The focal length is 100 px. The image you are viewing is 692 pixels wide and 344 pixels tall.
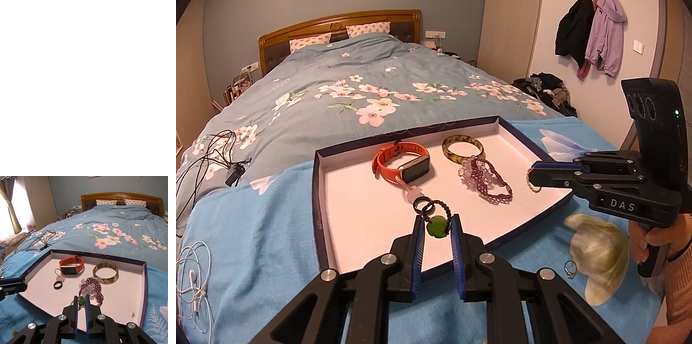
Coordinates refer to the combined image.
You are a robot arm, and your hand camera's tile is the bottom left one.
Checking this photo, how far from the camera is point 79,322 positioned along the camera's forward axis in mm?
143

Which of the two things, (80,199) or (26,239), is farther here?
(80,199)

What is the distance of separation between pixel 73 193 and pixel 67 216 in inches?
26.47

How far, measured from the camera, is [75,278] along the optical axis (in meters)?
0.234

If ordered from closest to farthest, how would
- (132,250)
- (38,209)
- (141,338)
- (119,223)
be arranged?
(141,338) → (132,250) → (119,223) → (38,209)

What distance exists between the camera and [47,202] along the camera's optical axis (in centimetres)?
230.7

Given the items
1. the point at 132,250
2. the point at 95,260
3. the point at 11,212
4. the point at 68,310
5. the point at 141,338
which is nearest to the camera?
the point at 141,338

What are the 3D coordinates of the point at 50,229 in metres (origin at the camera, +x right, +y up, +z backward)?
(-0.402, 0.384, -1.109)

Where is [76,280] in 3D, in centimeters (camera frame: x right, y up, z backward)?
(-1.7, -4.8, -22.9)

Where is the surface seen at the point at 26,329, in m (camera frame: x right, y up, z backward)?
(-0.044, -0.051, -0.051)

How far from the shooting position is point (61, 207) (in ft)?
8.311

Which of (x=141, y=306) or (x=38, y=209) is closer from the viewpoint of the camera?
(x=141, y=306)

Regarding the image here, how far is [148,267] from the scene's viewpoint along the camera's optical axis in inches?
8.53

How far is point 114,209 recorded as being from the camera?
152.4 centimetres

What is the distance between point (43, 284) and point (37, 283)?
0.022 metres

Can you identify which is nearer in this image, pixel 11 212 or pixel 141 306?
pixel 141 306

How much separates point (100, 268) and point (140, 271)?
0.102 meters

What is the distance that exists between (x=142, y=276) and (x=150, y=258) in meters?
0.234

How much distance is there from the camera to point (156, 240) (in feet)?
1.872

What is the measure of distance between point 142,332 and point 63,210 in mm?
2985

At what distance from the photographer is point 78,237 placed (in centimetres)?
56.1

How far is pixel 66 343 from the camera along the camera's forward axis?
0.368ft

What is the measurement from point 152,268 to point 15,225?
2.707 metres
